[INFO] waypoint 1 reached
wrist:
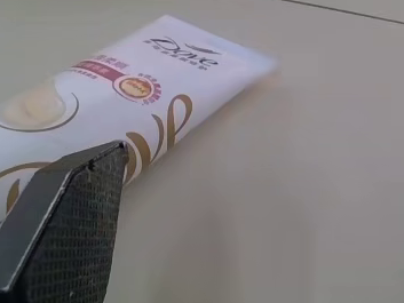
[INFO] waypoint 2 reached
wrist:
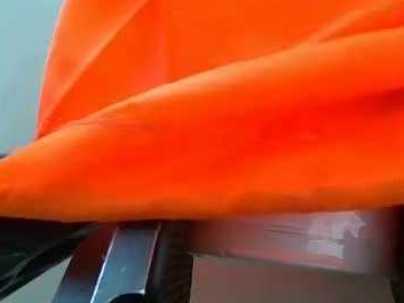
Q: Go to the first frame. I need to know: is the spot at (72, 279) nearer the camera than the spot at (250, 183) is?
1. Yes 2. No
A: 1.
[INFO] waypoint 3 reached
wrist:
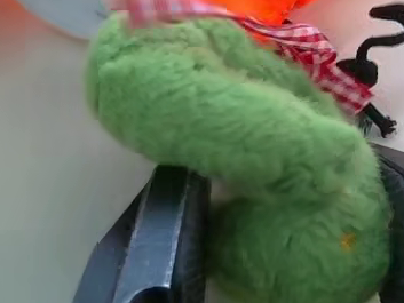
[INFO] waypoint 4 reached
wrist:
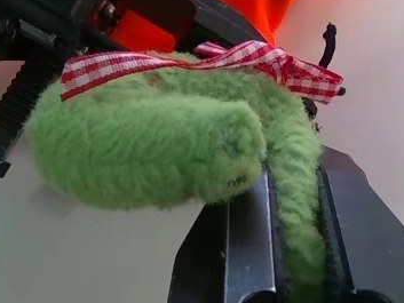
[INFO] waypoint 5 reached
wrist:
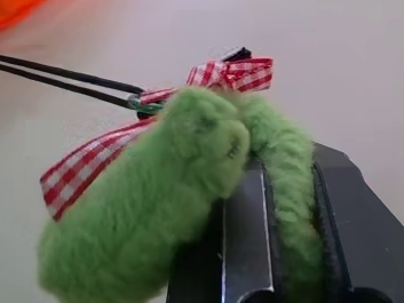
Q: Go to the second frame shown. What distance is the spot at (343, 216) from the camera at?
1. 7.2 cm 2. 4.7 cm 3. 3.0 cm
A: 1.
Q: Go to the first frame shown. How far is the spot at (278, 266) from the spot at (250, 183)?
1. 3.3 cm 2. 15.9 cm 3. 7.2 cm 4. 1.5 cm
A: 1.
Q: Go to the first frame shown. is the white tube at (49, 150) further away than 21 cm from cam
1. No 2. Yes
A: 1.
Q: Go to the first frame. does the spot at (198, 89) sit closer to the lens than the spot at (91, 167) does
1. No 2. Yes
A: 1.
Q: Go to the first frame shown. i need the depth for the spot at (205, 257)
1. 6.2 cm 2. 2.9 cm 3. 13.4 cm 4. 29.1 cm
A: 3.
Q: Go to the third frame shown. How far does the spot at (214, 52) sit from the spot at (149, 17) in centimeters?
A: 1.3 cm
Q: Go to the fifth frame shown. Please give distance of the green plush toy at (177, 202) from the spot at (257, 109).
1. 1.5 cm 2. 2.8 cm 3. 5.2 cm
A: 2.
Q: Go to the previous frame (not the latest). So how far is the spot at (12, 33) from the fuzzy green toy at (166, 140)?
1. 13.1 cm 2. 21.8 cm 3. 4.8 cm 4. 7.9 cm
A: 4.
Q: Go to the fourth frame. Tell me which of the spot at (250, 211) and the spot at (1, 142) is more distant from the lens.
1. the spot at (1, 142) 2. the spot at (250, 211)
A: 1.
